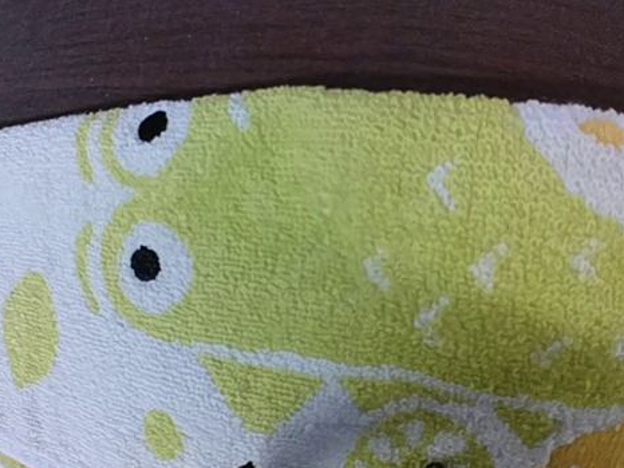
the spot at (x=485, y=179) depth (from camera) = 8.2 centimetres
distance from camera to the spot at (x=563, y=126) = 7.8 centimetres
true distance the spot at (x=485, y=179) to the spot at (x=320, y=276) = 3.9 centimetres
